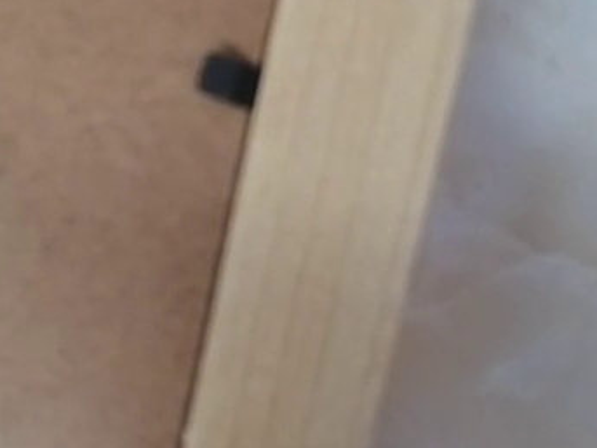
(1) Range to the spot at pixel <295, 298>? Reply in plain English.
Solution: 8 centimeters, roughly.
(2) From this vantage point, how far off is the spot at pixel <7, 91>? Reply in plain English.
Solution: Around 9 centimeters.
(3) Please compute the straight-line distance between the spot at pixel <295, 298> and the spot at pixel <467, 154>. Reply in plain English.
Solution: Estimated: 4 centimeters.
(4) Checking: how far is the spot at pixel <7, 91> from the spot at pixel <70, 333>? Reply in plain English.
Solution: Around 3 centimeters.
(5) Let me know the depth of the spot at pixel <192, 115>. Reply in plain English.
Solution: 9 centimeters from the camera.
(6) What's the camera's distance to the spot at pixel <538, 77>? Reply in plain English.
Solution: That's 11 centimeters.
(7) How far from the camera would you say the spot at pixel <467, 154> is? Reply in plain English.
Solution: It's 11 centimeters away.
(8) please estimate depth for the spot at pixel <105, 140>
Reply in plain English.
Solution: It's 9 centimeters away.
